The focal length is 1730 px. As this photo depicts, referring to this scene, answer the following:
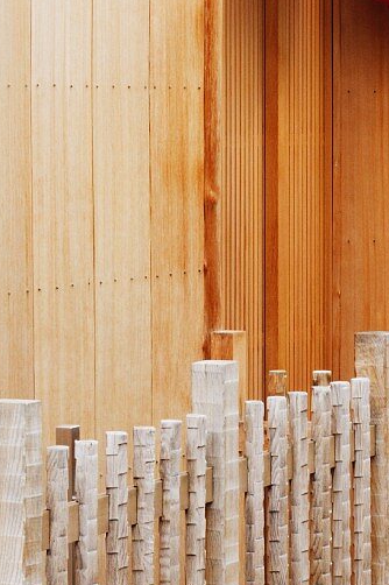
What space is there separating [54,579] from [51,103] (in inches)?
62.6

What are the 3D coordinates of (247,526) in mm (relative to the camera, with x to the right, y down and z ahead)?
(146, 639, 4797)

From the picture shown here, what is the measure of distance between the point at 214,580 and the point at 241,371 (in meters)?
1.42

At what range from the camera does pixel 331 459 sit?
518 cm

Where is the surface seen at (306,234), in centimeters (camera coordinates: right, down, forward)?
(47, -24, 725)

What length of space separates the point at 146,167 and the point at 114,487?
1.48 metres

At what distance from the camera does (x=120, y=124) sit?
5356 millimetres

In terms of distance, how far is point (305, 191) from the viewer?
284 inches

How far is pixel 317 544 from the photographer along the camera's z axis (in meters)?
5.09

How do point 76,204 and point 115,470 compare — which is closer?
point 115,470

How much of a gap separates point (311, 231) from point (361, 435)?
83.6 inches

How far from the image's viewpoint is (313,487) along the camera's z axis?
510 cm

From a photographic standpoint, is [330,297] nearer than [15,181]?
No

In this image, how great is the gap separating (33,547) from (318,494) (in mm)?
1363

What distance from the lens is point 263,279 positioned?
7.11 meters

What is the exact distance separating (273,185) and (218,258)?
138 centimetres

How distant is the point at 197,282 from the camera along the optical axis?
5.71 m

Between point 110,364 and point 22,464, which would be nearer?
point 22,464

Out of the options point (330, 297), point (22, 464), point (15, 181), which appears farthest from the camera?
point (330, 297)

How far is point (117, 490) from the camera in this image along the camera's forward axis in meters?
4.28

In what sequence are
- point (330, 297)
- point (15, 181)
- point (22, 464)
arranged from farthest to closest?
1. point (330, 297)
2. point (15, 181)
3. point (22, 464)

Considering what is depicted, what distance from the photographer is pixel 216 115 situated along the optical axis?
568cm

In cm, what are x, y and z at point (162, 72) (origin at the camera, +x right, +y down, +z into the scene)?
(-10, -70, 551)
